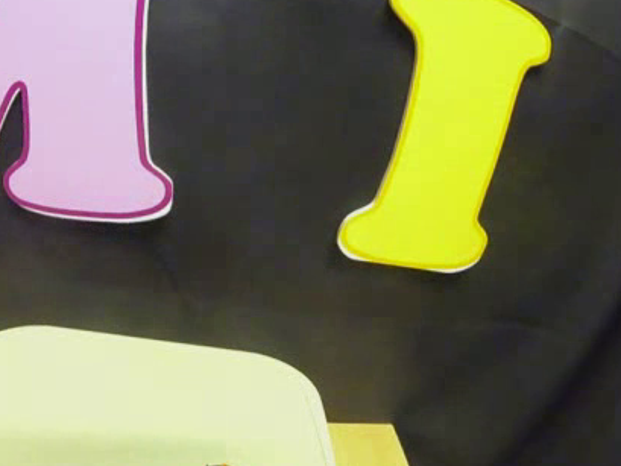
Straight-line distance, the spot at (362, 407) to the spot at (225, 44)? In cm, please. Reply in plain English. It's about 49.5 cm.
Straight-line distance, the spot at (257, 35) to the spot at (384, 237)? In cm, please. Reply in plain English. It's about 22.6 cm.
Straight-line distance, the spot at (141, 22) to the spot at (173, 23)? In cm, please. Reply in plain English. It's about 2.5 cm.
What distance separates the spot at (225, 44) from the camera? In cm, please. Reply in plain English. Its depth is about 35.4 cm.
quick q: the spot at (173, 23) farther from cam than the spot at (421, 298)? No
